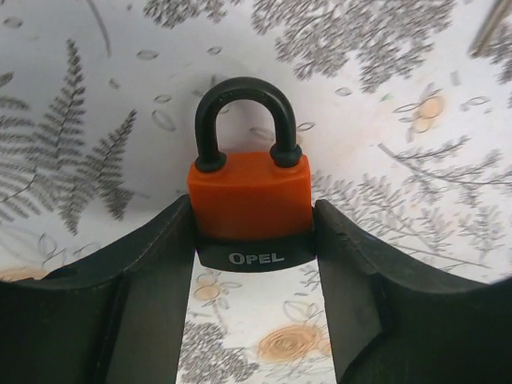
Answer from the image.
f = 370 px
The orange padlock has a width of 0.04 m.
